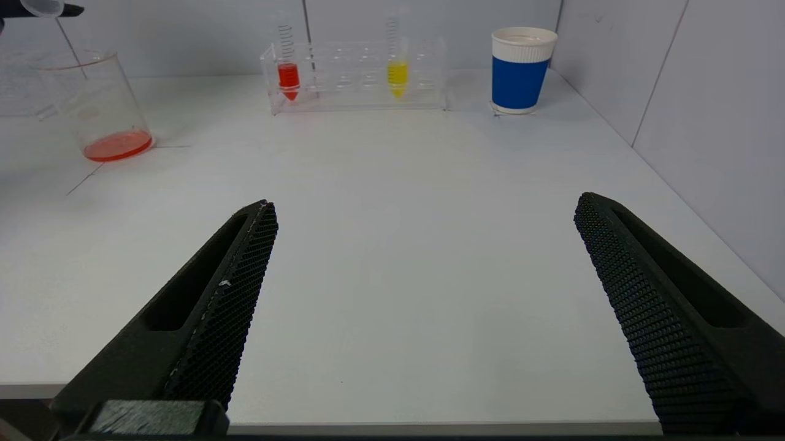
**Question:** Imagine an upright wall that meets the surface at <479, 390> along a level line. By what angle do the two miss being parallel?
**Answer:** roughly 90°

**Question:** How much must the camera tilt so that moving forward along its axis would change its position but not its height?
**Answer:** roughly 38°

